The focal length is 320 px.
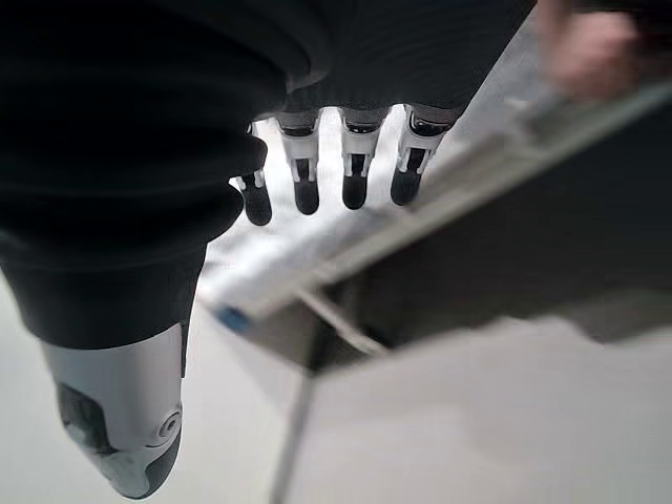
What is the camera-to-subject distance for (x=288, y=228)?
0.712 m
